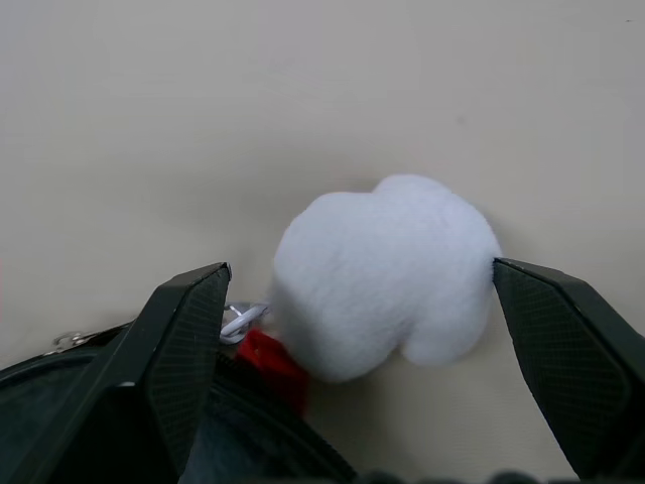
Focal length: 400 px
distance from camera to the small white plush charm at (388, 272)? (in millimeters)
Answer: Depth: 92 mm.
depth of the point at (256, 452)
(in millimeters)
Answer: Maybe 96 mm.
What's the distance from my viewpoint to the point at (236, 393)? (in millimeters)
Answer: Looks like 98 mm.
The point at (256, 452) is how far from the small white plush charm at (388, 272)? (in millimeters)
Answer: The distance is about 54 mm.
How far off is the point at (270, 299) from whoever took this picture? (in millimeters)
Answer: I'd estimate 104 mm.
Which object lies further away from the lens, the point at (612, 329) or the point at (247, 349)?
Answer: That's the point at (247, 349).
